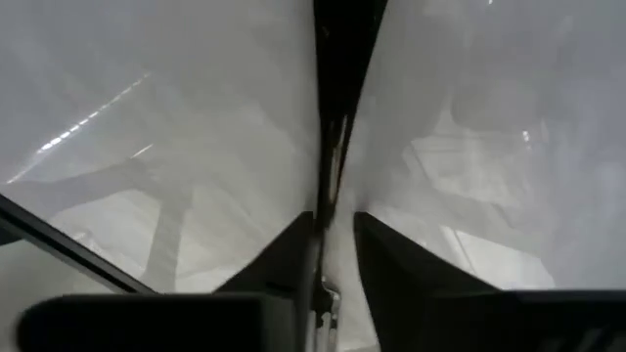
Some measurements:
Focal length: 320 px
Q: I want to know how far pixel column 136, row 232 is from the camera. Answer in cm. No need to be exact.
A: 10 cm
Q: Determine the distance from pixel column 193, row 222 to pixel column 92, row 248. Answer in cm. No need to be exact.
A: 4 cm
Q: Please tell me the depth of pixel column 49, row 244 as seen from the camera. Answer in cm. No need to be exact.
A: 9 cm
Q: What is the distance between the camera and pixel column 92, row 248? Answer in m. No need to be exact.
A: 0.10 m
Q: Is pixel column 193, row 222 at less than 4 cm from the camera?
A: no
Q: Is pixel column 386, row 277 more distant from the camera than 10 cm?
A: no
